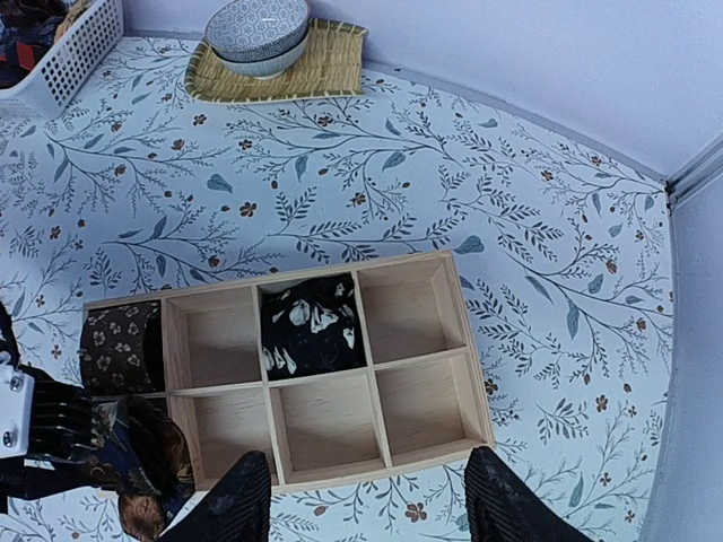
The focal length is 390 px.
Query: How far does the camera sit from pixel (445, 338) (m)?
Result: 0.321 m
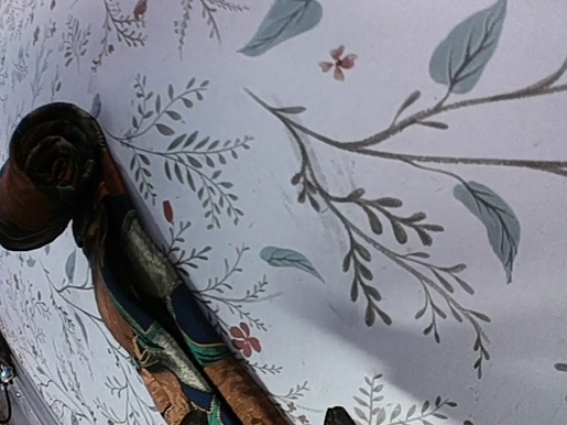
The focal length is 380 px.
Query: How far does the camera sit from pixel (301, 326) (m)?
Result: 0.121 m
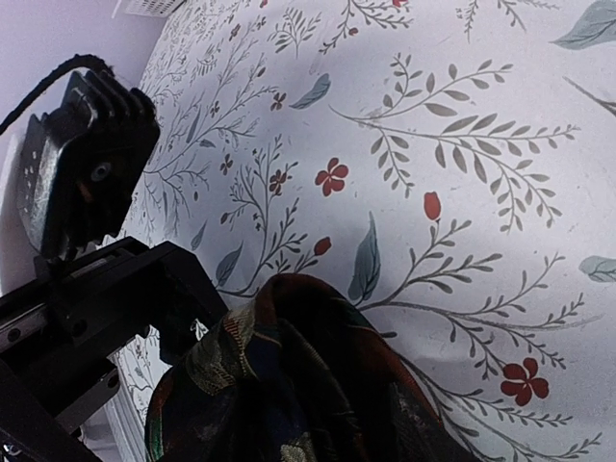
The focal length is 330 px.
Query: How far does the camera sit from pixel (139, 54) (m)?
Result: 0.551 m
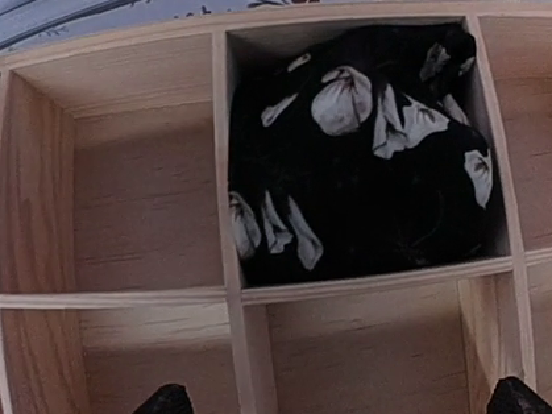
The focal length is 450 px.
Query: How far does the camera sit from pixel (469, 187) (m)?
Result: 0.108 m
